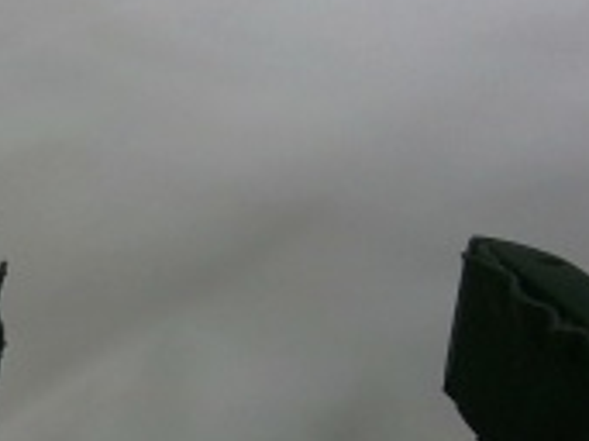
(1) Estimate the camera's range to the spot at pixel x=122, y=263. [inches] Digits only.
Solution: 8.9
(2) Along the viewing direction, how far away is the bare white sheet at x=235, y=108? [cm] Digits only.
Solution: 29.4
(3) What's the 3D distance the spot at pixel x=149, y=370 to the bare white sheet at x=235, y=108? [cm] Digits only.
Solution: 12.9
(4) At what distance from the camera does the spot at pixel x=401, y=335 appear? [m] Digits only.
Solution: 0.216
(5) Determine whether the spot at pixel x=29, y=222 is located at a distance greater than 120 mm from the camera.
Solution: Yep
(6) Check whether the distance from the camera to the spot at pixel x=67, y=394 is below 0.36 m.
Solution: Yep
